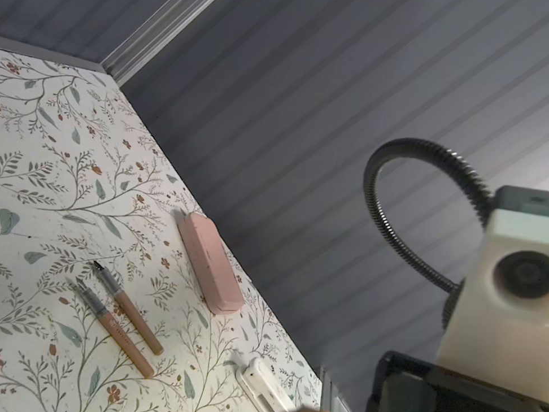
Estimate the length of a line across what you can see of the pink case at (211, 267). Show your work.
Actual span ≈ 16.5 cm
Edges: (191, 214), (229, 313)
Span in pixels = √((229 − 191)² + (313 − 214)²) = 106 px
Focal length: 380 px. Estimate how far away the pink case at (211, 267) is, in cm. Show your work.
Depth = focal length × actual span ÷ span in pixels = 380 × 16.5 ÷ 106 = 59.2 cm
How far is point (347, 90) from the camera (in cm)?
71.4
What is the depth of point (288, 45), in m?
0.708
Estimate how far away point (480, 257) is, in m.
0.133
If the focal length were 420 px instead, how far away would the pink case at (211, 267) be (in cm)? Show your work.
Depth = focal length × actual span ÷ span in pixels = 420 × 16.5 ÷ 106 = 65.4 cm
